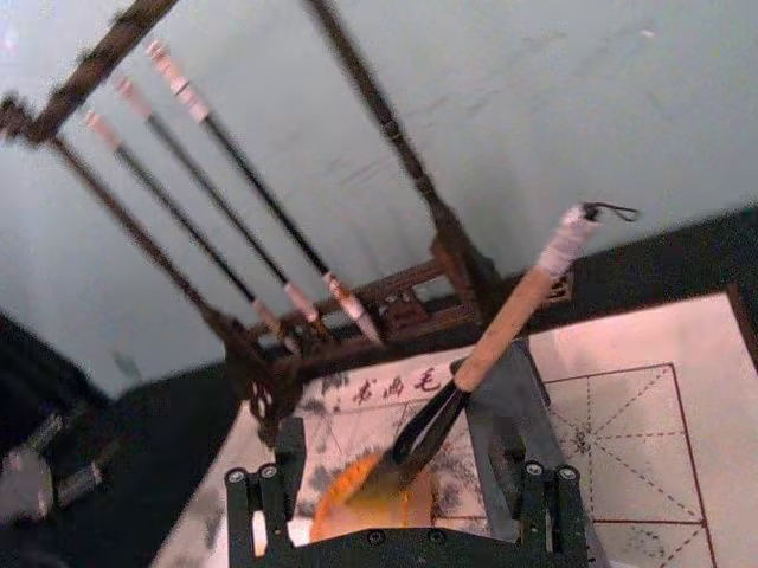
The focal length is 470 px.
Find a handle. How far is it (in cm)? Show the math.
Pixel: (564, 249)
Opposite edges: (513, 292), (536, 308)
Size in pixels = sqrt((536 - 513)^2 + (308 - 292)^2) = 28 px
True size: about 1.3 cm
Distance = focal length * true size / size in pixels = 470 * 1.3 / 28 = 21.8 cm
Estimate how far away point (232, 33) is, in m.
0.390
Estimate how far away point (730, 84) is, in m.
0.312
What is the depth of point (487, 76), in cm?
35.4
